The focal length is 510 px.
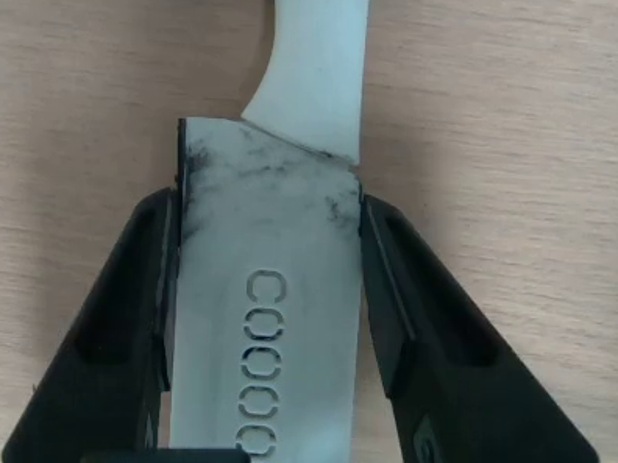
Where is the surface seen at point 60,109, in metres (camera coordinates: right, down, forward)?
(-0.068, -0.033, 0.129)

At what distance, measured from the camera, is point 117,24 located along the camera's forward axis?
0.135m

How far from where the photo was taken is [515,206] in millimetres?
154

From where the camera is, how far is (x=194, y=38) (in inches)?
5.46

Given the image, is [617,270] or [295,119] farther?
[617,270]

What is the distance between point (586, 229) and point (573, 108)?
0.036 metres

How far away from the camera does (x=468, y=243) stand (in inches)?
5.88

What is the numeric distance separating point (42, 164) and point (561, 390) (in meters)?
0.154

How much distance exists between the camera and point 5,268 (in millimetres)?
122

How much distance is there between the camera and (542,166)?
0.515 feet

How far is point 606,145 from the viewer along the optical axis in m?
0.162

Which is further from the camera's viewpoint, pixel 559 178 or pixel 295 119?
pixel 559 178

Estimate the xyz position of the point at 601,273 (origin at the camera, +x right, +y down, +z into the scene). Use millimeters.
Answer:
(81, 12, 158)

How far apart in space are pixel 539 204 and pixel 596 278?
0.026 meters

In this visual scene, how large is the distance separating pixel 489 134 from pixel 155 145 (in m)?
0.095

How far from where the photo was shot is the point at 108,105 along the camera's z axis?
0.433ft

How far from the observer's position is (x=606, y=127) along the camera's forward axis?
0.532 ft

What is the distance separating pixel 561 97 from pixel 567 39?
0.018 m

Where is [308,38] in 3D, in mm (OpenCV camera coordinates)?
(-1, -47, 125)

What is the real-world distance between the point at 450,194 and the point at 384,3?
58 mm
